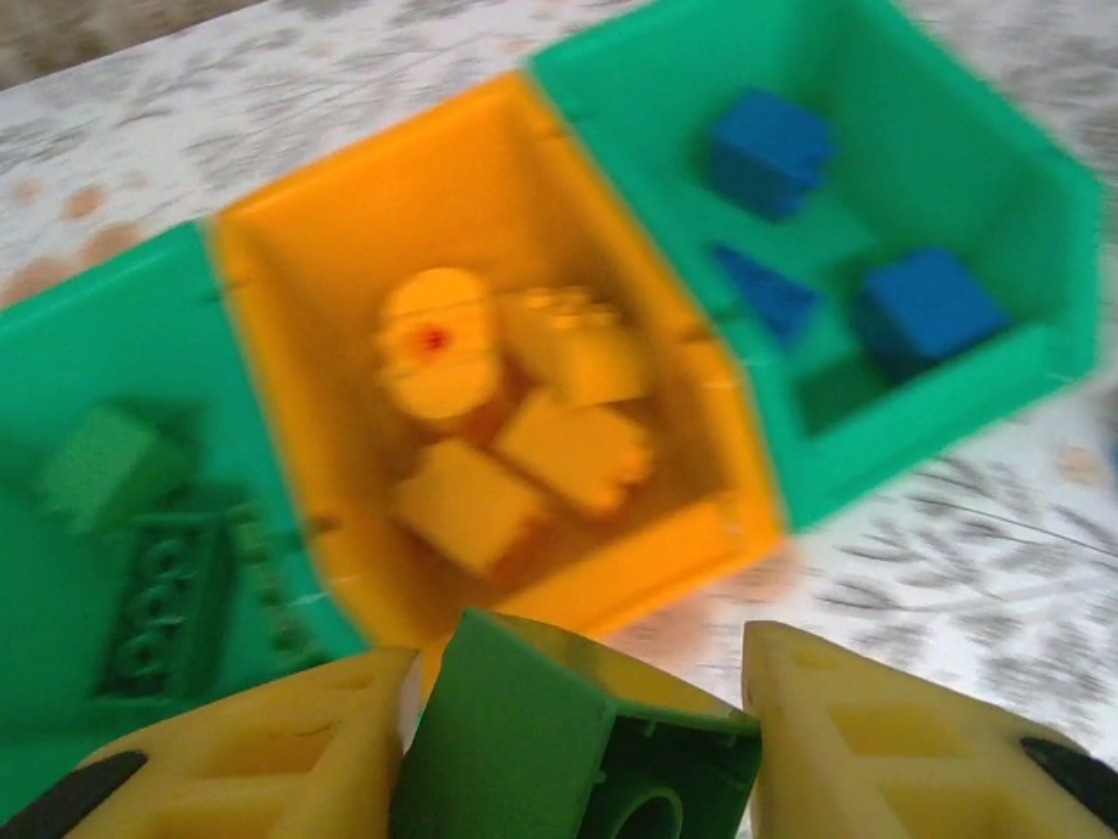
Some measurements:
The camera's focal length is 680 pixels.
### If you edit the photo so the green lego at column 552, row 738 and the blue lego at column 771, row 147 trade places, would the blue lego at column 771, row 147 then be on the right or left of the green lego at column 552, row 738?
Left.

### If a report wrongly lists one of the blue lego at column 771, row 147 or the orange bin at column 483, row 187 as the larger, which one does it list?
The blue lego.

### Splitting the picture with one vertical line so the green lego at column 552, row 738 and the blue lego at column 771, row 147 land on different sides, which side gets the blue lego at column 771, row 147: left or right?
Right.

### Reading the image line by line, starting at the top like a page of text, which of the green lego at column 552, row 738 or the blue lego at column 771, row 147 comes earlier?
The blue lego.

### Would the part of the green rectangular plastic bin at column 937, row 166 be in the half of this photo touching the neighbouring image if the neighbour went on the right?
Yes.

### If I pad the canvas so the green rectangular plastic bin at column 937, row 166 ends up centred, which side needs no padding, right or left?
Left.

